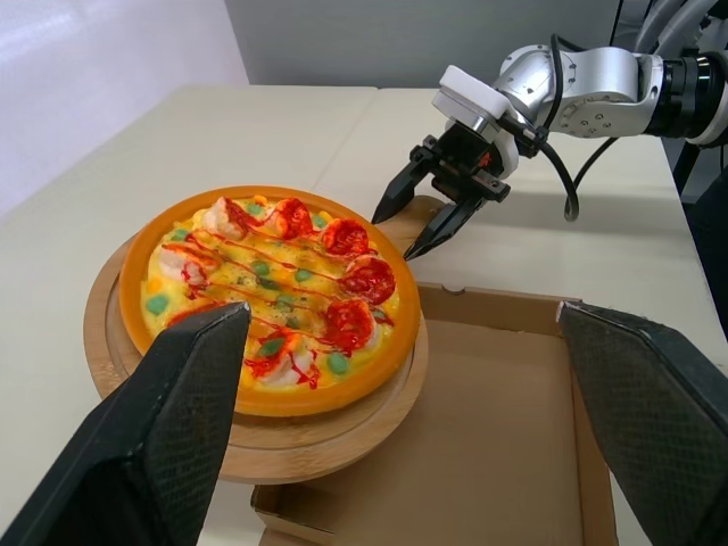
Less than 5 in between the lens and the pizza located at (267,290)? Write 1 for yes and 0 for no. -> 0
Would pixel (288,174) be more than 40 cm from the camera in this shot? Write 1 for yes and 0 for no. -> 1
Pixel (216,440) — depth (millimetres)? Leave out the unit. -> 80
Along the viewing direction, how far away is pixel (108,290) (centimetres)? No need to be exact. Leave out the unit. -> 24
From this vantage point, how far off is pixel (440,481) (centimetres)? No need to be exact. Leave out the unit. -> 27
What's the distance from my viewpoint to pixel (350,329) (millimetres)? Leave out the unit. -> 228
